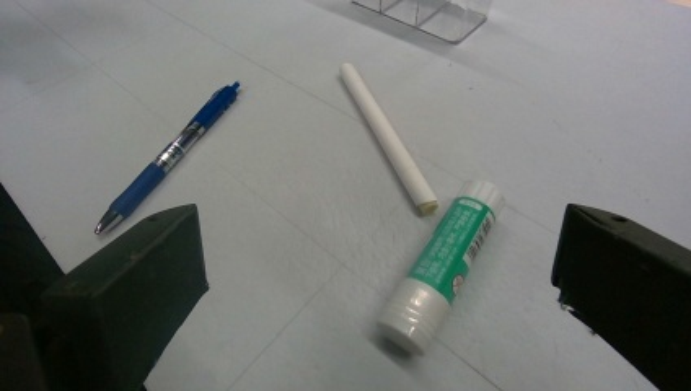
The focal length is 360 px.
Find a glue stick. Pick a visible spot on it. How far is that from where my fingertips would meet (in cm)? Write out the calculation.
Where the fingertips would meet: at (372, 215), depth: about 11.2 cm
Glue stick: at (418, 305), depth: about 15.9 cm
Forward = object depth - fingertip depth = 15.9 - 11.2 = 4.7 cm
Right of the fingertips: about 2.4 cm
Down from the fingertips: about 4.3 cm
Distance = sqrt(forward^2 + right^2 + down^2) = sqrt(4.7^2 + 2.4^2 + 4.3^2) = 6.8 cm
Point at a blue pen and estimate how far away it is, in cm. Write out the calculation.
Position in the image: (158, 166)
Opposite edges: (97, 234), (237, 83)
Span in the image = sqrt((237 - 97)^2 + (234 - 83)^2) = 206 px
Physical span: about 14.5 cm
Depth = focal length * physical span / span in the image = 360 * 14.5 / 206 = 25.3 cm
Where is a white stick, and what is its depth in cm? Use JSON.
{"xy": [401, 160], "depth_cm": 22.6}
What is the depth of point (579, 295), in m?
0.082
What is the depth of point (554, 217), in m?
0.208
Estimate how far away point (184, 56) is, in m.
0.320
